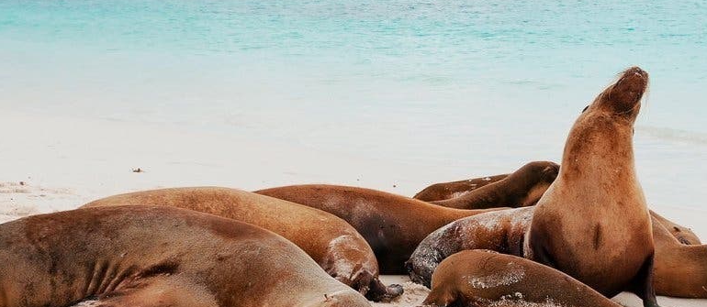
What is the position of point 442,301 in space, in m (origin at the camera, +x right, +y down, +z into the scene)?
(0.40, 0.66, 4.81)

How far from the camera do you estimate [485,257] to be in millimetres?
4869

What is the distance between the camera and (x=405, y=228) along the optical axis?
5.74m

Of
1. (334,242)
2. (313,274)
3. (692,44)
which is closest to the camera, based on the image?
(313,274)

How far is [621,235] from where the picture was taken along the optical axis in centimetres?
497

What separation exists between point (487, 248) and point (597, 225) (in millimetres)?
665

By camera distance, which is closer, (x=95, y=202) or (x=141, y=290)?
(x=141, y=290)

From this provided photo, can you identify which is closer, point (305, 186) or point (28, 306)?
point (28, 306)

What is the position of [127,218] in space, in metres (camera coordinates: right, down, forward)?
(-0.95, 0.27, 4.62)

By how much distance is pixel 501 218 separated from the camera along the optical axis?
5.53 metres

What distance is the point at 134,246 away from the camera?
4.51 m

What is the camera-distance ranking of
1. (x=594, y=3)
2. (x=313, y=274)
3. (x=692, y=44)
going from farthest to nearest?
(x=594, y=3)
(x=692, y=44)
(x=313, y=274)

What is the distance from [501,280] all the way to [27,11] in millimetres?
32971

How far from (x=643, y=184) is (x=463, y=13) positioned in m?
26.4

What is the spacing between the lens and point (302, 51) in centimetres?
2231

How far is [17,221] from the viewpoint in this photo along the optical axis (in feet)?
15.2

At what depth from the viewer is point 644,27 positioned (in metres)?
27.7

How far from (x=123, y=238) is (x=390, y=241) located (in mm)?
1642

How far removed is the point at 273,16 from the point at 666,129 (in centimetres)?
2254

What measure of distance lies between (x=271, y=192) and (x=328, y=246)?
83 centimetres

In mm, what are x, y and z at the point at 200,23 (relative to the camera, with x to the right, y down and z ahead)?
(-4309, -3690, 30827)

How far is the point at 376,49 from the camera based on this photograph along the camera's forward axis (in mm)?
22473

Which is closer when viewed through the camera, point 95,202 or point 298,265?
point 298,265
